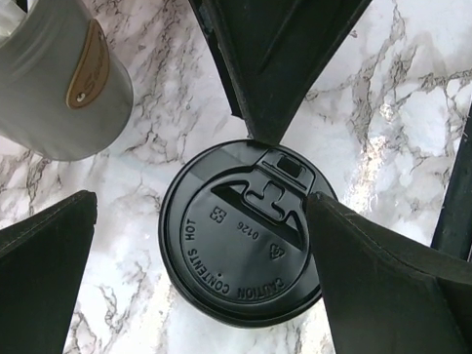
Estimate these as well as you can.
Q: The gripper needs to line up with the black lid at 243,237; what side-to-side move does that take?
A: Right 1.9 cm
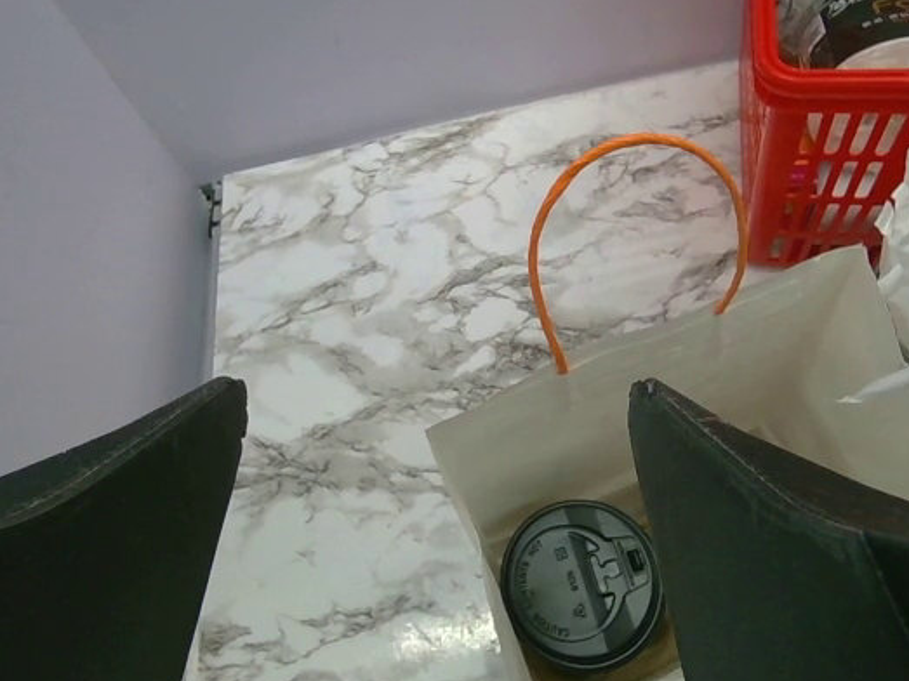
Q: The gripper needs to line up with the takeout coffee at 581,584; what side-to-side move does that take?
A: Right 7.0 cm
